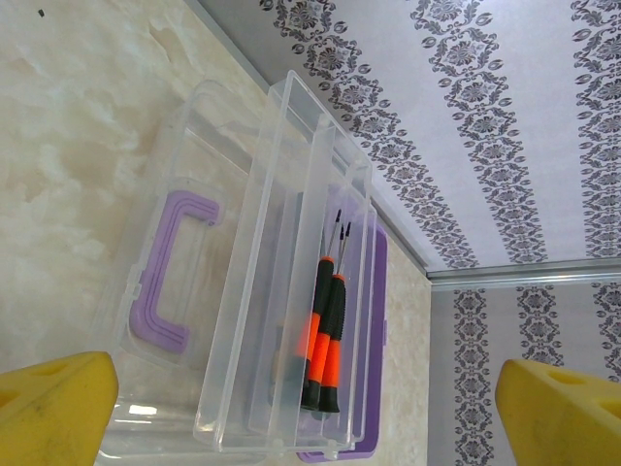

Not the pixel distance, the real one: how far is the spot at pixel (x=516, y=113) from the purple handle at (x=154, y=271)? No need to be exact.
approximately 0.46 meters
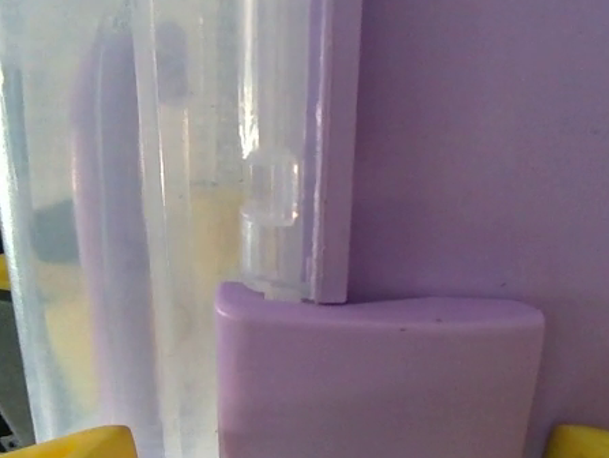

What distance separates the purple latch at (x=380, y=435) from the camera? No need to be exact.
approximately 0.08 meters
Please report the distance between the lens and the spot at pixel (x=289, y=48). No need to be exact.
approximately 0.07 meters
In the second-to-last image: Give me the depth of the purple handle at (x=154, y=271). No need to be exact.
approximately 0.29 meters
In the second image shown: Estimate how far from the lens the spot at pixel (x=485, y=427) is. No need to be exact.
approximately 0.08 meters
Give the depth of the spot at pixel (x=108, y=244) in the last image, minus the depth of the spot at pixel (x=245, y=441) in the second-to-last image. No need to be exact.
-0.08 meters
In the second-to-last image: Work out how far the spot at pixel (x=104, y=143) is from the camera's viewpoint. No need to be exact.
approximately 0.28 meters
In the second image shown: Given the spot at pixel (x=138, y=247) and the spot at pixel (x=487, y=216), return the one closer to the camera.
the spot at pixel (x=487, y=216)
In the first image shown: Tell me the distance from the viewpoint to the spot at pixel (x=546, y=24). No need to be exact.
approximately 0.37 meters
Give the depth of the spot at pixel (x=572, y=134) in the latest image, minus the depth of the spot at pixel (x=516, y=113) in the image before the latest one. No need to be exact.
-0.40 meters
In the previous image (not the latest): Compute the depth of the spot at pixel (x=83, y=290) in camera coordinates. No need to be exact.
approximately 0.25 meters
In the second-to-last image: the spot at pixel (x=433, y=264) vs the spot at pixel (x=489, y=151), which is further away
the spot at pixel (x=433, y=264)
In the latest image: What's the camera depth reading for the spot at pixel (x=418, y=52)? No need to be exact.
approximately 0.07 meters
